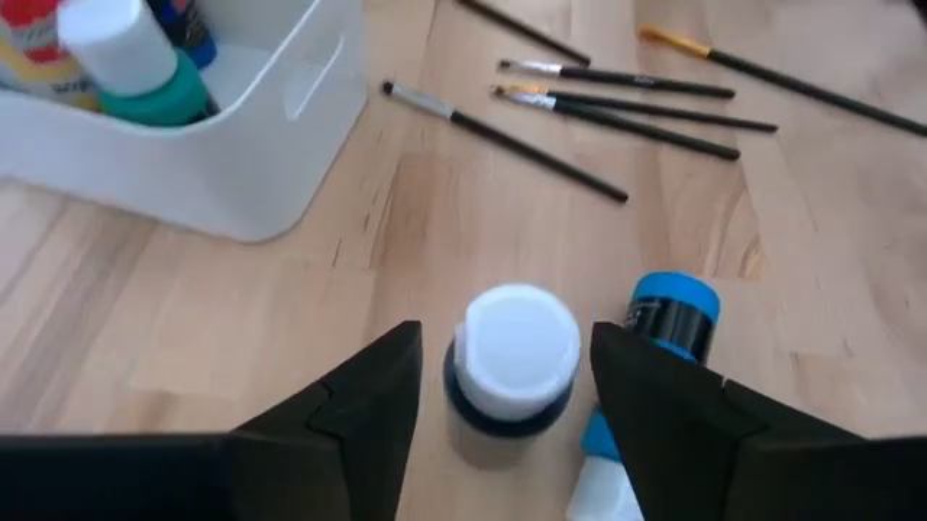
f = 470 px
[request] Imagine wiping the image blank with a sideways stroke beginning at the right border. Does the white cap located at 110,34 vanish ahead of the centre point?
[reply] No
[request] Facing the same way as the lens, would the white cap located at 110,34 be off to your right or left?
[reply] Left
[request] Would a gripper entering from the left border of the photo reach the bottle located at 142,71 sooner than one entering from the right border?
[reply] Yes
[request] As a diptych made by cutting this image in two, which panel shows the bottle located at 142,71, right or left?
[reply] Left
